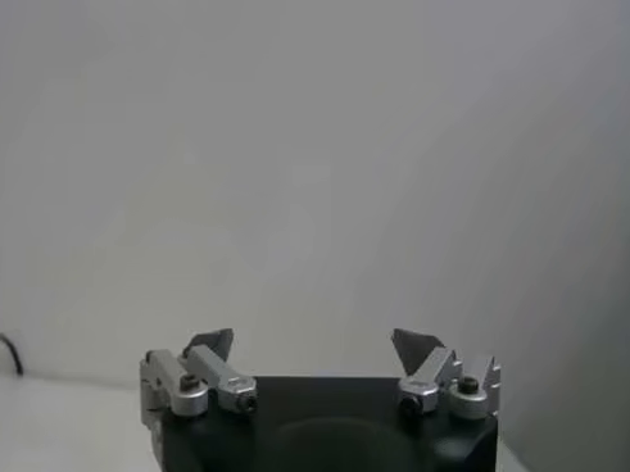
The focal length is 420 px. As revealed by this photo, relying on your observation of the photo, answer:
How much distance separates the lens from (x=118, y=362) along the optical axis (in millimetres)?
556

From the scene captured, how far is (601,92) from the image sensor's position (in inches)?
20.68

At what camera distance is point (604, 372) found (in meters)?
0.554

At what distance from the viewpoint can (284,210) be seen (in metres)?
0.538

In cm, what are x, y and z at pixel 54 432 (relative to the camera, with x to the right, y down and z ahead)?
(-29.4, 22.2, 45.4)

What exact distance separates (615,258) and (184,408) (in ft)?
1.920

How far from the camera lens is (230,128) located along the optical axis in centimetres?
53.1

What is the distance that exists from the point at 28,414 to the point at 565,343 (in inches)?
26.46

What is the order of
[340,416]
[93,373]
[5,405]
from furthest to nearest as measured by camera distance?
[93,373] → [5,405] → [340,416]

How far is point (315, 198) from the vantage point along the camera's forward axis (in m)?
0.536

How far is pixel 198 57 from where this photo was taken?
0.526 meters

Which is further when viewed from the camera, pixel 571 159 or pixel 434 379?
pixel 571 159

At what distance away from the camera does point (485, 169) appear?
53.3 cm

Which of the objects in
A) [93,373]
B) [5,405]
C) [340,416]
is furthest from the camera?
[93,373]

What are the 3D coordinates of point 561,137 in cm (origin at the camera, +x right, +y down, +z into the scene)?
(30.3, -12.1, 53.0)

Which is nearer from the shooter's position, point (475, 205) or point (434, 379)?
point (434, 379)

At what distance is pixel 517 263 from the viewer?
54.3cm

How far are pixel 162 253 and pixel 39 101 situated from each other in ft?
0.851

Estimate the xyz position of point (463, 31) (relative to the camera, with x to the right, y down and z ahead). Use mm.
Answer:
(181, -249, 520)

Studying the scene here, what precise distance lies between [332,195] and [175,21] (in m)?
0.299

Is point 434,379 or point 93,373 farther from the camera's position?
point 93,373

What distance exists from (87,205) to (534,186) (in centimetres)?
57.4
